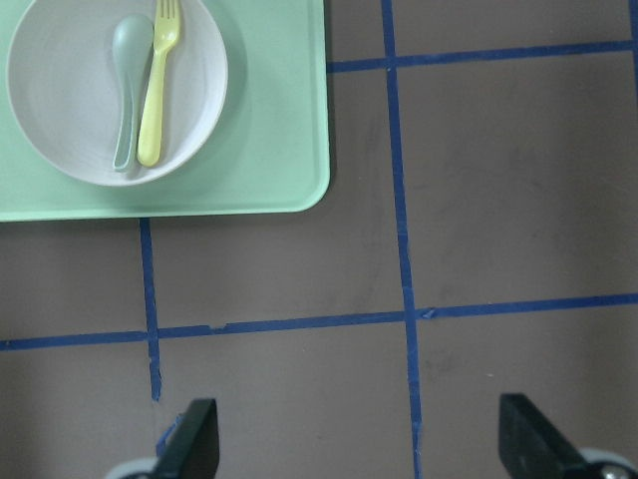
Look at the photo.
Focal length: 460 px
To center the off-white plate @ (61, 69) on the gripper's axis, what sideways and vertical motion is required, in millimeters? 261 mm to the left, 191 mm up
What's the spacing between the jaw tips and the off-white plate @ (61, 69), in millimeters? 438 mm
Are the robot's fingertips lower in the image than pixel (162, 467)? no
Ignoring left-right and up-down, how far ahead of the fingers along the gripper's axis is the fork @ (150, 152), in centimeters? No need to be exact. 27 cm
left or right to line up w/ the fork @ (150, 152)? left
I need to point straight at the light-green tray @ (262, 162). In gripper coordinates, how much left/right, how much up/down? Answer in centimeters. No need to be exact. 7 cm to the left, 10 cm up
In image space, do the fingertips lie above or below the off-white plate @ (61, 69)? below
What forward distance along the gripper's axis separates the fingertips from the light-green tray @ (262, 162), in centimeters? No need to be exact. 29 cm
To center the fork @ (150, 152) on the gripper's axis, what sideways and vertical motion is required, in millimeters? 171 mm to the left, 111 mm up
